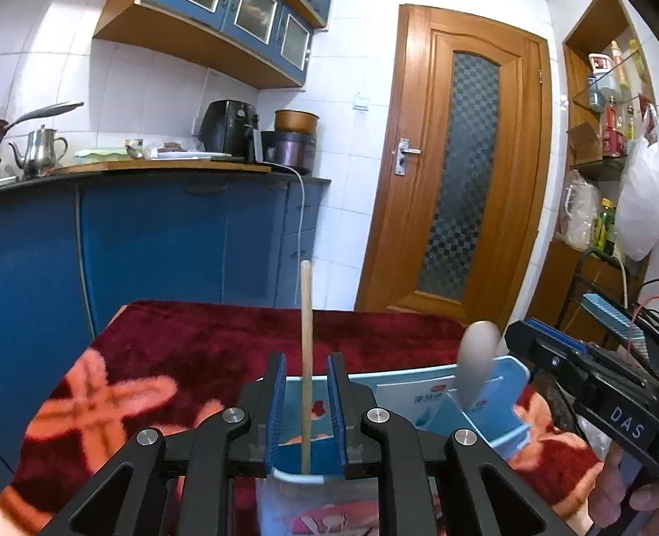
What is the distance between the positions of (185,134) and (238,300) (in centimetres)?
81.3

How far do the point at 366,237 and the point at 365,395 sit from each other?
4.732 ft

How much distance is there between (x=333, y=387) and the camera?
0.094 metres

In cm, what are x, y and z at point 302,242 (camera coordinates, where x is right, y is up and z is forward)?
(-13.7, 12.7, 142.9)

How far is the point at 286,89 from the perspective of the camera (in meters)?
1.429

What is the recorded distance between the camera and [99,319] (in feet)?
1.520

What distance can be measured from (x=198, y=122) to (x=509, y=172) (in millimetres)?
1516

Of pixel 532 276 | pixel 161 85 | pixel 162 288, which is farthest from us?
pixel 532 276

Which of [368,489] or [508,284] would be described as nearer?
[368,489]

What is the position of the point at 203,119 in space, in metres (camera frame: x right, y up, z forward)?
(-0.514, 0.634, 1.001)

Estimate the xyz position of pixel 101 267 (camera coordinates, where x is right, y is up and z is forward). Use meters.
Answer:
(-0.468, 0.010, 0.450)

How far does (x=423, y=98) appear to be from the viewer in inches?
44.94

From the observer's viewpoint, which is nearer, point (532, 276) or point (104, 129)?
point (104, 129)

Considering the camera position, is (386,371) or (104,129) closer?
(386,371)

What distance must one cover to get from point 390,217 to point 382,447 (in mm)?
1339

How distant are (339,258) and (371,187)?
0.426 metres

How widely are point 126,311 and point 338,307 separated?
1.395 meters

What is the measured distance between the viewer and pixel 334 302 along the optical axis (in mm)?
1661

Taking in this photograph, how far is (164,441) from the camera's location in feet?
0.187

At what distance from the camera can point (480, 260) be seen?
4.241ft

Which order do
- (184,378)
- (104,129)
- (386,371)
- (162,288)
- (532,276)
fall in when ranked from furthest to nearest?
(532,276)
(104,129)
(162,288)
(386,371)
(184,378)

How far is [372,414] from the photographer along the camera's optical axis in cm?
7.4

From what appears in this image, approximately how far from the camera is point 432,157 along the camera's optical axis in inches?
47.96
